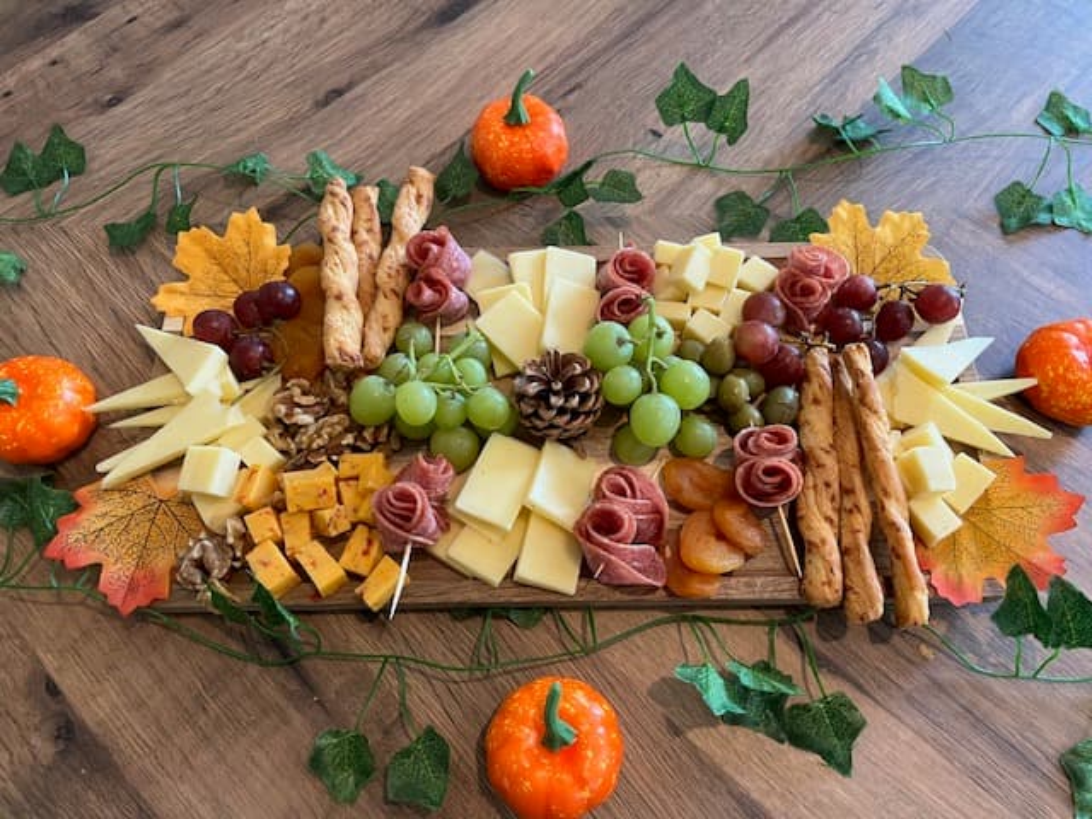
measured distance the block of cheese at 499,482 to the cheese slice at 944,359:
264 mm
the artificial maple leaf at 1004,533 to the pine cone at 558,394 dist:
253 mm
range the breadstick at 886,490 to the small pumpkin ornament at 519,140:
320 mm
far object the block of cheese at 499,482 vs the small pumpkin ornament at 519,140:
The small pumpkin ornament
